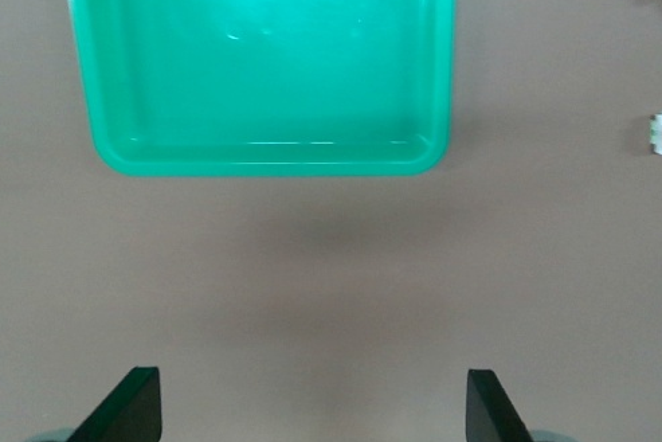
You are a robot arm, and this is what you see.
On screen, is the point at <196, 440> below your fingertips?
yes
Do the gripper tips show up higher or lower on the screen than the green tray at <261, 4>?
lower
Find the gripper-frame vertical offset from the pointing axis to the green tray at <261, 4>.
up 19.8 cm
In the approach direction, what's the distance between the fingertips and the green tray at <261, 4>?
32.6 cm
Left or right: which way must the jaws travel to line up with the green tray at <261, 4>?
left
